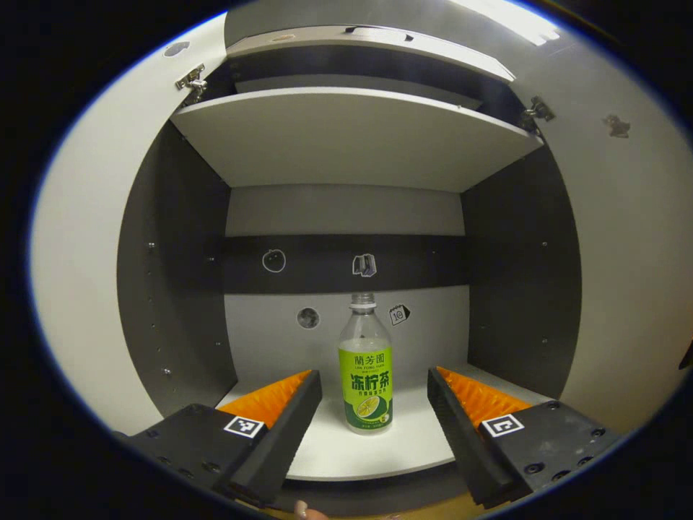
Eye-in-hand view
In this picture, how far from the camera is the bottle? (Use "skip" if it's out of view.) around 22.0 cm
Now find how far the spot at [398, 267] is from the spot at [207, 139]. around 40.9 cm
